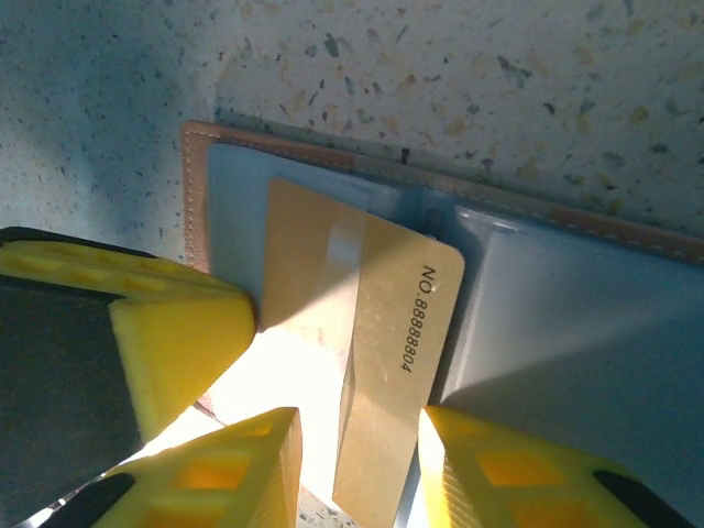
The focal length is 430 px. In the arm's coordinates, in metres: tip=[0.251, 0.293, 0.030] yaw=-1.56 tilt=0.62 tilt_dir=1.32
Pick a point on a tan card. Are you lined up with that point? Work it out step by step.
Tan card: pixel (330, 286)
Spot straight below the gripper: (386, 403)
Gap right in the picture ≈ -0.016 m
Gap up in the picture ≈ 0.026 m
Picture right, in the arm's axes = (cos(yaw), sin(yaw)) = (cos(-1.56), sin(-1.56)) = (0.011, -1.000)
Picture up, in the arm's axes = (-sin(yaw), cos(yaw)) = (1.000, 0.011)
Move = gap right · picture right + gap up · picture up = -0.016 · (0.011, -1.000) + 0.026 · (1.000, 0.011) = (0.026, 0.016) m
New position = tip + move = (0.251, 0.293) + (0.026, 0.016) = (0.277, 0.309) m
Length of the move = √(0.026² + 0.016²) = 0.031 m
Lined up (within 0.02 m)? 0.031 ≥ 0.02, so no
